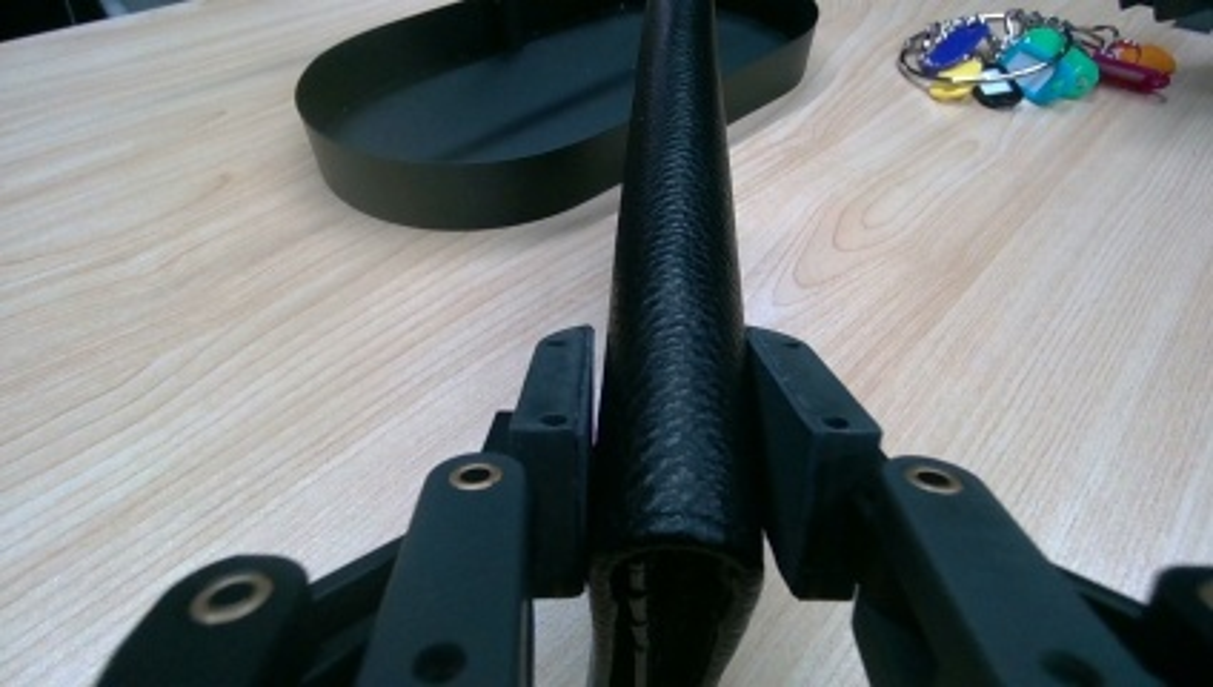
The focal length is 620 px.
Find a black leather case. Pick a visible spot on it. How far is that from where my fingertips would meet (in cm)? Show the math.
Where the fingertips would meet: at (659, 385), depth ≈ 11.4 cm
Black leather case: at (673, 270), depth ≈ 10.6 cm
Ahead = object depth − fingertip depth = 10.6 − 11.4 = -0.8 cm
Right of the fingertips ≈ 0.2 cm
Down from the fingertips ≈ -2.0 cm
Total distance = √(ahead² + right² + down²) = √((-0.8)² + 0.2² + (-2.0)²) = 2.2 cm
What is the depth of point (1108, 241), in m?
0.252
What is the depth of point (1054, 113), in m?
0.330
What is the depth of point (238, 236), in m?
0.245
